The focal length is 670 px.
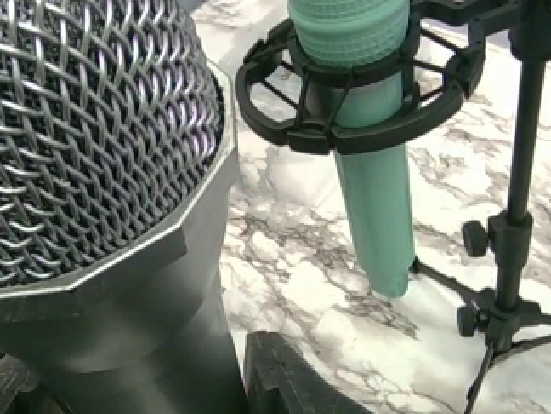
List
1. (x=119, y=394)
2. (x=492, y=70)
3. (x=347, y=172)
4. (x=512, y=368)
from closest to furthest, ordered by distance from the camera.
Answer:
(x=119, y=394) < (x=347, y=172) < (x=512, y=368) < (x=492, y=70)

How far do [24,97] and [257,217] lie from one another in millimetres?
588

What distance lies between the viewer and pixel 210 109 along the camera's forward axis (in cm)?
8.4

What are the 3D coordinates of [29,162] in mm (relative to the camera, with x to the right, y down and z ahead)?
(-27, -5, 72)

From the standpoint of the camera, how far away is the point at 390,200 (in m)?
0.330

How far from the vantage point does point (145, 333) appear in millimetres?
91

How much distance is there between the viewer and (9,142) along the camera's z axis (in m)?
0.070

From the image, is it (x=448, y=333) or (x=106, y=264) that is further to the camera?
(x=448, y=333)

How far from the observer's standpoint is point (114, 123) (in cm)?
7.5

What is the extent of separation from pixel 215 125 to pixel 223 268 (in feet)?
1.776

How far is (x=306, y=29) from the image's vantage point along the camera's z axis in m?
0.260

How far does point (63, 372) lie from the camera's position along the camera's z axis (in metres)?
0.095

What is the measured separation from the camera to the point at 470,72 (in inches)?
10.59

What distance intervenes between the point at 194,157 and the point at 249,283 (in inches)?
20.68

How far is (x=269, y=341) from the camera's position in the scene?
0.129m

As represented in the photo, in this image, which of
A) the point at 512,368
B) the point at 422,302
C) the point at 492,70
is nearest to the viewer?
the point at 512,368

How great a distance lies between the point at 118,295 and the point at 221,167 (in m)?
0.021

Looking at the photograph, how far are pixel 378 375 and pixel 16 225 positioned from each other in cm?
47.7

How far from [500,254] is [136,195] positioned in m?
0.368

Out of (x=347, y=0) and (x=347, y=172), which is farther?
(x=347, y=172)

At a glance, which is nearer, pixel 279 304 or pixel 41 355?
pixel 41 355

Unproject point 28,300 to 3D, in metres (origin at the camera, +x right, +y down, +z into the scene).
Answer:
(-0.030, 0.011, 0.077)

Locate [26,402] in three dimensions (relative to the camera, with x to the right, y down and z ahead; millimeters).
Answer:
(-41, 32, 103)
